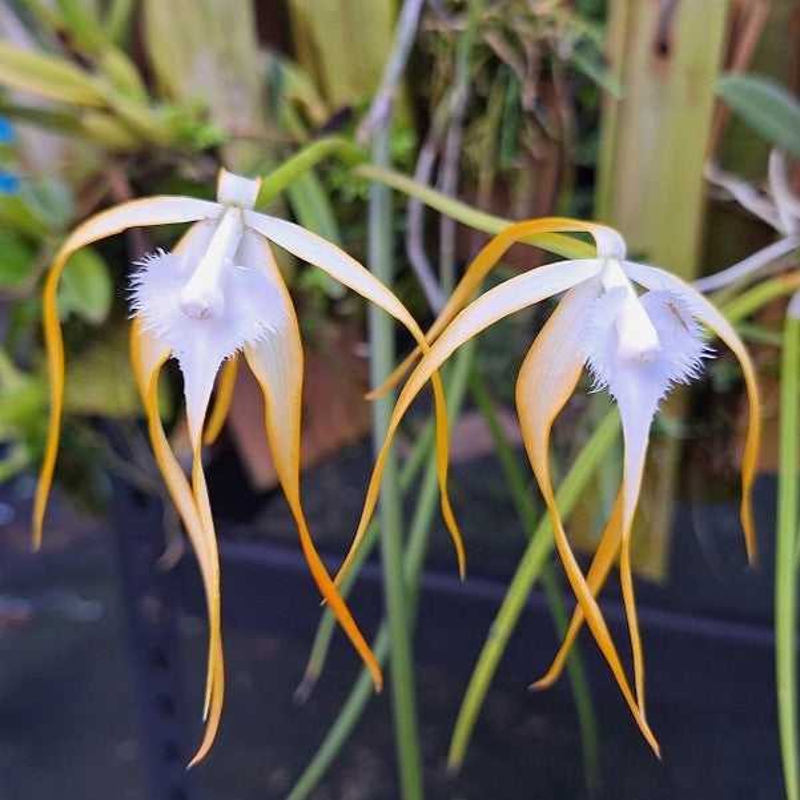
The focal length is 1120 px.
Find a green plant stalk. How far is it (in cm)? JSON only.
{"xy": [394, 495], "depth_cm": 21.5}
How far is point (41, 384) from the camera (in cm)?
30.4
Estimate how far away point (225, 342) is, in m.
0.170
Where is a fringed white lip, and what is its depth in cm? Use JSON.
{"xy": [205, 313], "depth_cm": 16.6}
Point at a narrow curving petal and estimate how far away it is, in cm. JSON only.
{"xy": [537, 429], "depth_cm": 16.4}
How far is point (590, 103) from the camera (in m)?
0.266
